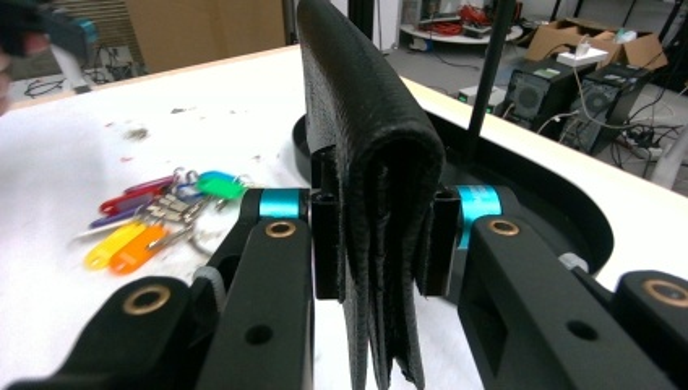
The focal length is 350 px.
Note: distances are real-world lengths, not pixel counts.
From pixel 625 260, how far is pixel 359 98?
0.906ft

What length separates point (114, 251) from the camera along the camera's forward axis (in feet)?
0.851

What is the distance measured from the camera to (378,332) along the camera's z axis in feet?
0.284

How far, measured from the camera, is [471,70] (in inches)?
97.56

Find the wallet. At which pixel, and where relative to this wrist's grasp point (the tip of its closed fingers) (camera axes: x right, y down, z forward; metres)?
[365,138], offset (-0.004, -0.018, -0.039)

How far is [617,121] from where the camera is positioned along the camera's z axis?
1.498 metres

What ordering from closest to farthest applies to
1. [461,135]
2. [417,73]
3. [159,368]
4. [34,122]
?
[159,368] → [461,135] → [34,122] → [417,73]

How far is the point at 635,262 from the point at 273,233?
29.7 cm

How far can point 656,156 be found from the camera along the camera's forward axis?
150.5 centimetres

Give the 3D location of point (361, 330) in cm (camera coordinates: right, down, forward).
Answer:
(0.4, 3.4, 8.8)

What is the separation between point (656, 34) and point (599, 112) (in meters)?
1.410

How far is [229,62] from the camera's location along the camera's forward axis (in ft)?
2.019

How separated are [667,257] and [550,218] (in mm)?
81

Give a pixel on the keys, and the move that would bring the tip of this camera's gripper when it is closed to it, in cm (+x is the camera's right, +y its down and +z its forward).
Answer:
(163, 215), offset (-15.6, 1.0, 17.3)

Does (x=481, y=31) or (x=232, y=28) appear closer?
(x=232, y=28)

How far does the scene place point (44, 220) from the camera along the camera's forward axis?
0.954 ft

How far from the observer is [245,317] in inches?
2.04

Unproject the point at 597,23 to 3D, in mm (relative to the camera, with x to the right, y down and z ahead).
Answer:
(1721, -1156, 2369)

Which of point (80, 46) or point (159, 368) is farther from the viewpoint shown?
point (80, 46)
